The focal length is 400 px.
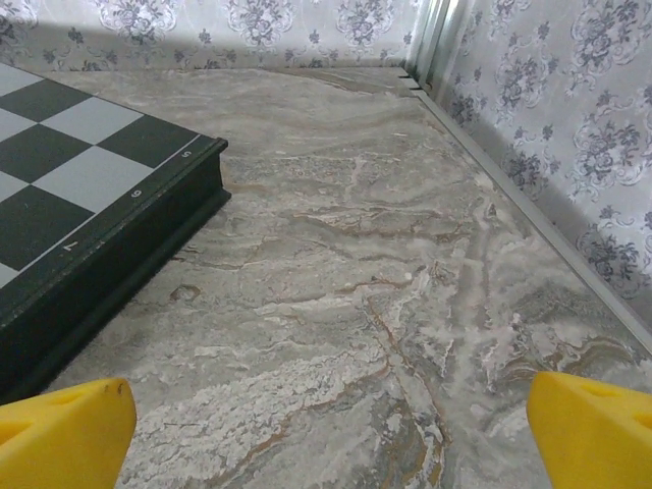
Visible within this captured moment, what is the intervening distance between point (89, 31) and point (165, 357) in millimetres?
345

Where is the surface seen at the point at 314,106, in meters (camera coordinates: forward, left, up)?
(0.357, 0.012, 0.125)

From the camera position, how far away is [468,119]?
45.6cm

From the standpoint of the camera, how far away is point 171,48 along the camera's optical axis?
39.8 centimetres

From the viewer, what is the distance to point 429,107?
42.3 centimetres

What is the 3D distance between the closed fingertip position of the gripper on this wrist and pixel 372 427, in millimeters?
91

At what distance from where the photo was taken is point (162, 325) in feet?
0.63

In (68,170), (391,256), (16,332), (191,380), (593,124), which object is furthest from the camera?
(593,124)

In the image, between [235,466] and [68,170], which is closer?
[235,466]

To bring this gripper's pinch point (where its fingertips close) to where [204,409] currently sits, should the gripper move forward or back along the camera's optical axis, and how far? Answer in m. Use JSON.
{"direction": "forward", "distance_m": 0.074}

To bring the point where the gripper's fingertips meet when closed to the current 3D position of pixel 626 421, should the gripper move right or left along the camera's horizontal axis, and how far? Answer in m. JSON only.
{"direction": "right", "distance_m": 0.050}

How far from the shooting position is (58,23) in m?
0.36

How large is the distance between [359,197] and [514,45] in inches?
9.65

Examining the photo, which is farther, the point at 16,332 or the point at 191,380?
the point at 191,380

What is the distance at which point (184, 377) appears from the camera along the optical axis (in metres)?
0.18

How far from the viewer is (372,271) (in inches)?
9.12

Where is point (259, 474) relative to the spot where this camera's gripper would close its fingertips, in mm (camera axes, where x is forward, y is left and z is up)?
(60, 28, -54)

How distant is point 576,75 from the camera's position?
32.4 cm

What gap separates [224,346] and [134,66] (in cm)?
34.2

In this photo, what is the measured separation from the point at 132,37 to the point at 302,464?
407mm

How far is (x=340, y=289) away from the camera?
0.721ft

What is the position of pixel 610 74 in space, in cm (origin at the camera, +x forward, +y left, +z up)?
(29.7, -21.4, 12.9)

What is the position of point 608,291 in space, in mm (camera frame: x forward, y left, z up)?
(247, -176, -29)

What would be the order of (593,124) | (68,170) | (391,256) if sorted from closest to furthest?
(68,170) → (391,256) → (593,124)

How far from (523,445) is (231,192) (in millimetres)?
214

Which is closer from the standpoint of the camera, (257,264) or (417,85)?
(257,264)

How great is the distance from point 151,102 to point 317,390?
0.909 feet
